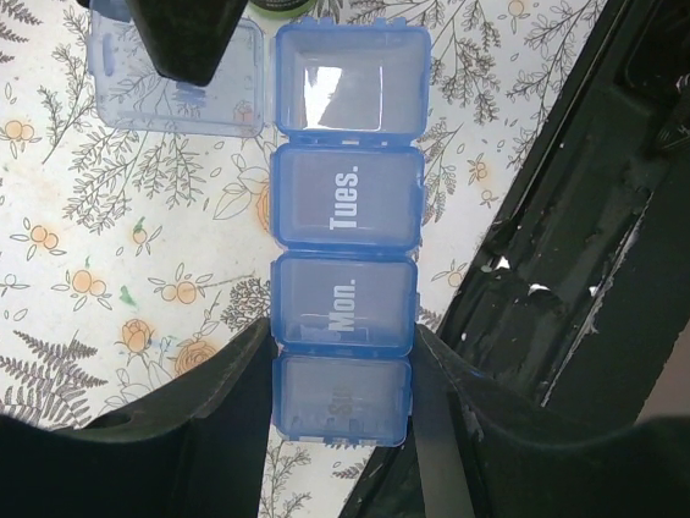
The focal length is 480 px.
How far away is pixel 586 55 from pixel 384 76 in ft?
0.749

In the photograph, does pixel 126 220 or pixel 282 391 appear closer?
pixel 282 391

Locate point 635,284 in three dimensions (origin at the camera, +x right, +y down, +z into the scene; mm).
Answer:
(171, 15, 279)

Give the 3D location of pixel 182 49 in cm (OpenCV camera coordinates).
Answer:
(-3.4, -4.4, 10.1)

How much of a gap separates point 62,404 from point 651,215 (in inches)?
14.28

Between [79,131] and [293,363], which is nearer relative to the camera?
[293,363]

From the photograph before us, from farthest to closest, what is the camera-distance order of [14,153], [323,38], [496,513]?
[14,153] > [323,38] > [496,513]

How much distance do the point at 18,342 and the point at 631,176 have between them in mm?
371

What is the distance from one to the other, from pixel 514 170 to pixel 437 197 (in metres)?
0.047

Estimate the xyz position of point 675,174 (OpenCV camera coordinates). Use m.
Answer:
(0.194, -0.050, 0.278)

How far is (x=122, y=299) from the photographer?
27.6 centimetres

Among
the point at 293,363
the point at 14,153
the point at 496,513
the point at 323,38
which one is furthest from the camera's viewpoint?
the point at 14,153

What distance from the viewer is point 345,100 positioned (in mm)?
109

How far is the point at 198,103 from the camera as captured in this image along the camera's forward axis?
13.2 centimetres

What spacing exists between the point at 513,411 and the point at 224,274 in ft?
0.724

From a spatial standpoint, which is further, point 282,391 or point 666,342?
point 666,342

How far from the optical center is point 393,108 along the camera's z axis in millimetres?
110

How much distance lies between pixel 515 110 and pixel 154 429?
0.268 meters

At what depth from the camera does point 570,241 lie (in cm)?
28.1

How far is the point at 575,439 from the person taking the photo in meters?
0.062

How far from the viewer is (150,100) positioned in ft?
0.436

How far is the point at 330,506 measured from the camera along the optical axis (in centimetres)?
27.8

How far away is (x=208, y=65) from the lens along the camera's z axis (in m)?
0.107
